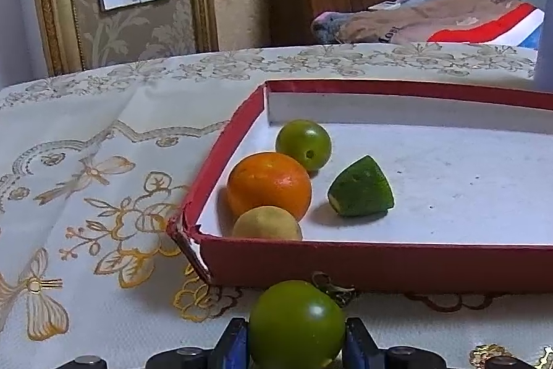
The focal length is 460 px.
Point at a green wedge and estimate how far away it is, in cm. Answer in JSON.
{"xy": [360, 196], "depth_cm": 23.5}
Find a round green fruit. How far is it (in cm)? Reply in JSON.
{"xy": [297, 330], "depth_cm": 13.9}
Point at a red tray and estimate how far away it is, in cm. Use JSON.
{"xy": [485, 265], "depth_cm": 17.7}
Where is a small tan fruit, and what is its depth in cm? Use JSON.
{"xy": [266, 225], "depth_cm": 20.0}
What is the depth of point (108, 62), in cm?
83.9
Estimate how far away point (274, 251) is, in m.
0.182
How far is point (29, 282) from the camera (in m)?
0.199
